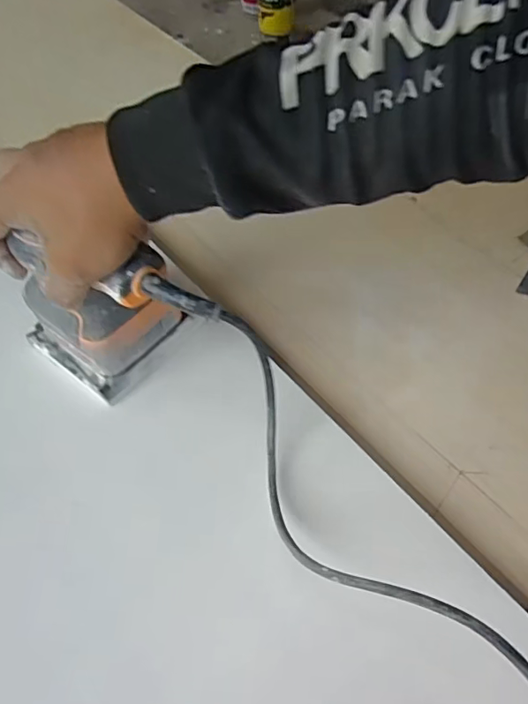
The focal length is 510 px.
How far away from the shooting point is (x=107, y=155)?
0.305 meters

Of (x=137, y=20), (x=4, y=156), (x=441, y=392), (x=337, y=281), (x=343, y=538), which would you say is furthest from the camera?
(x=137, y=20)

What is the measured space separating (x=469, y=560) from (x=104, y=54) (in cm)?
75.0

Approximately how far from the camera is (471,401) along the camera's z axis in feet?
1.378

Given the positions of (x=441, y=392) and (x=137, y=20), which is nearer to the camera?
(x=441, y=392)

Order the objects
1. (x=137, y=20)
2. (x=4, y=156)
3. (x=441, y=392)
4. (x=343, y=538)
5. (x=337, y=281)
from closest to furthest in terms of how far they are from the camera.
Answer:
1. (x=343, y=538)
2. (x=4, y=156)
3. (x=441, y=392)
4. (x=337, y=281)
5. (x=137, y=20)

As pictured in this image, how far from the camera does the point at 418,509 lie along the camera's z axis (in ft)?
1.126

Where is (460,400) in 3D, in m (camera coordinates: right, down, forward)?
(0.170, 0.047, 0.423)

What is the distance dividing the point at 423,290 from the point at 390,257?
0.054 m

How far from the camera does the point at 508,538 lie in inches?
13.41

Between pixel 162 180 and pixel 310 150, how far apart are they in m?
0.080

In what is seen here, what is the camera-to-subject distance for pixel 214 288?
50.4cm

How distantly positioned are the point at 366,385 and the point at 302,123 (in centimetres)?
21.5

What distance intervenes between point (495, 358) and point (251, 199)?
263mm

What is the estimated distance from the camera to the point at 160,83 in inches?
30.21

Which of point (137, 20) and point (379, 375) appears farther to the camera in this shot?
point (137, 20)

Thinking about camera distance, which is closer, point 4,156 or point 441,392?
point 4,156

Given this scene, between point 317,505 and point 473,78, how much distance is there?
0.856ft

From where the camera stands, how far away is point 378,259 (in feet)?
1.777

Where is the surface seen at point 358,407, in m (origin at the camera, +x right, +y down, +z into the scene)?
(0.082, 0.053, 0.424)

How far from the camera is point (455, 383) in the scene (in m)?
0.433

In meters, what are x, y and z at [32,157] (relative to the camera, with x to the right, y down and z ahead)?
(-0.129, -0.101, 0.334)

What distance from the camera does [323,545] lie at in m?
0.338
